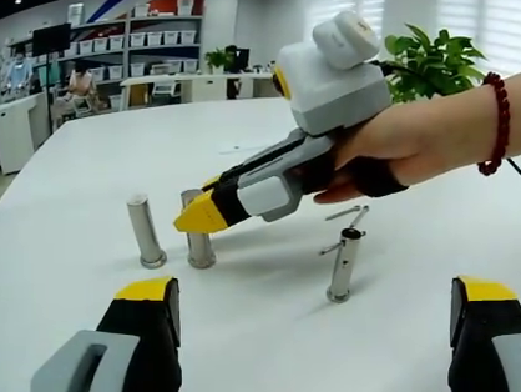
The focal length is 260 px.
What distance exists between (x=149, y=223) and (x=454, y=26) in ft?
9.459

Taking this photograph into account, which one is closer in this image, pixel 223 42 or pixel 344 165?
pixel 344 165

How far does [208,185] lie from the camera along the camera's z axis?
222 millimetres

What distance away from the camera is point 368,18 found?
2.580 meters

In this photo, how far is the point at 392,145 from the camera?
0.152 m

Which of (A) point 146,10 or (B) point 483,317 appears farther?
(A) point 146,10

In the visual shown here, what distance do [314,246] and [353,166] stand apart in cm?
10.1

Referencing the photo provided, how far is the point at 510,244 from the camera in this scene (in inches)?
8.32

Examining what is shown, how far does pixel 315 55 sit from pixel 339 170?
0.089 meters

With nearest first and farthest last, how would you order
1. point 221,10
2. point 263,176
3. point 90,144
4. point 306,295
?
point 263,176
point 306,295
point 90,144
point 221,10

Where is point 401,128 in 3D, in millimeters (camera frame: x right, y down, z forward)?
(89, -42, 146)

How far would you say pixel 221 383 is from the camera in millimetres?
133

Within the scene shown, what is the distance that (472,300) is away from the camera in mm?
70

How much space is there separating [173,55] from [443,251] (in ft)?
17.377

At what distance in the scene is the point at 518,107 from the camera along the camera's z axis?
0.103 metres

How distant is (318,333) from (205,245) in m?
0.117

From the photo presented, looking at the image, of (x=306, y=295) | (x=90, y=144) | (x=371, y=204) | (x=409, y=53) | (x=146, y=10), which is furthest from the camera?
(x=146, y=10)

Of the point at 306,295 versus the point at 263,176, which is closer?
the point at 263,176

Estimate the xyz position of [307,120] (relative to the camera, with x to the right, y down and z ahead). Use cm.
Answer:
(2.9, -4.8, 16.0)

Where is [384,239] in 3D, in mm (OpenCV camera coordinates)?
(130, 49, 257)

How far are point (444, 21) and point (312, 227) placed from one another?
281.7 centimetres

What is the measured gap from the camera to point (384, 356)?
141 millimetres

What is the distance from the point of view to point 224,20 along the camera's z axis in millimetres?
4481
